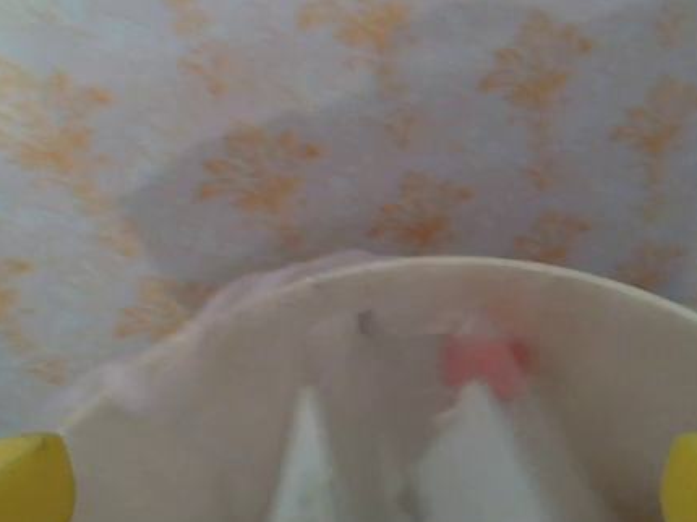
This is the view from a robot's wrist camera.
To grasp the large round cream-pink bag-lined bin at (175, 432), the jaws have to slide left.
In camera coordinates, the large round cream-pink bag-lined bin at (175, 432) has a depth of 0.214 m.
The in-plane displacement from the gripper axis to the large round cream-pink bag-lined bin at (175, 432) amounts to 0.065 m left and 0.084 m down.
